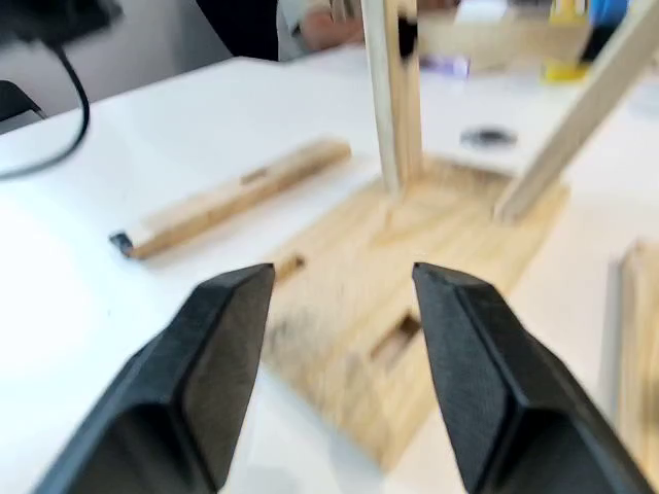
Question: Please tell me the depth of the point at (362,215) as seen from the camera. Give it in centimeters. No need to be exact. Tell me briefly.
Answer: Somewhere near 23 cm.

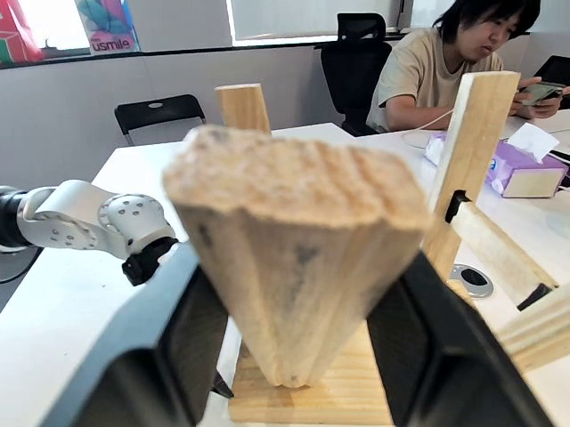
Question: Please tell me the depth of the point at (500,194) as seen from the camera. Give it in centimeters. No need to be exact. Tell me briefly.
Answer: Somewhere near 50 cm.

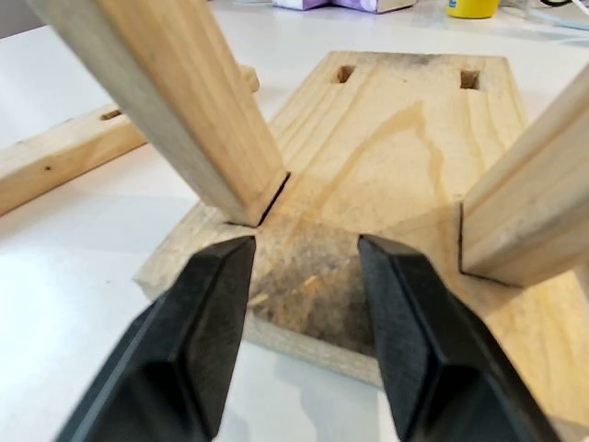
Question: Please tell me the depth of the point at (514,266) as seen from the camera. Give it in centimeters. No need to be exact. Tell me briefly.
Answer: Somewhere near 8 cm.

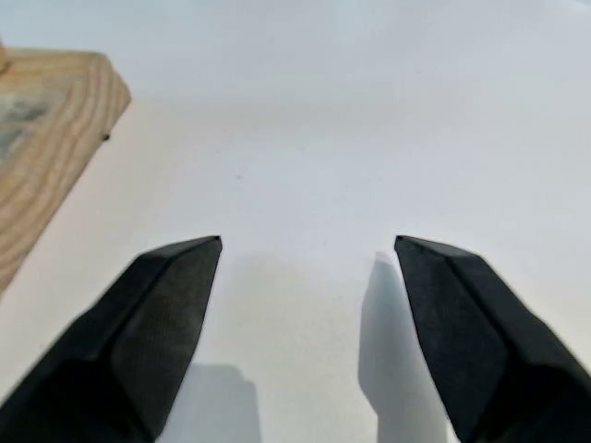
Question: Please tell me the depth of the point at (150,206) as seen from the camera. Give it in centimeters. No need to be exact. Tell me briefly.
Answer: Somewhere near 13 cm.

